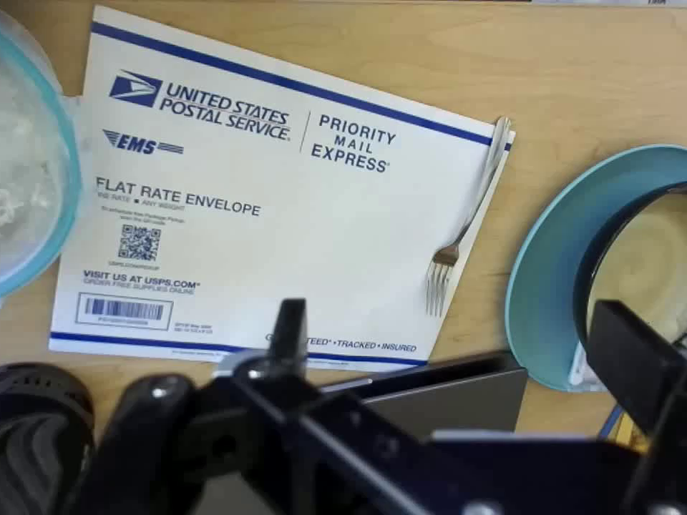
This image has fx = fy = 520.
Q1. closest to cam between the spot at 230,143 and the spot at 524,274?
Options: the spot at 230,143 | the spot at 524,274
A1. the spot at 230,143

Q2. Distance, the spot at 524,274 to the spot at 230,143?
Options: 7.4 inches | 11.7 inches
A2. 11.7 inches

Q3. The spot at 487,451 closer than the spot at 276,137?
Options: Yes | No
A3. Yes

Q4. From the camera, how far is the spot at 401,38?
Options: 140.7 inches | 14.8 inches | 66.4 inches | 31.4 inches
A4. 14.8 inches

Q5. Let me know the depth of the spot at 429,81.
Options: 69.2 inches | 32.8 inches | 146.0 inches | 15.6 inches
A5. 15.6 inches

Q6. Find the depth of the spot at 549,491.
Options: 0.7 inches | 1.2 inches | 2.0 inches | 3.2 inches
A6. 3.2 inches

Q7. Could you work out the distance between the spot at 487,451 and the spot at 549,491 in inches?
A7. 0.5 inches

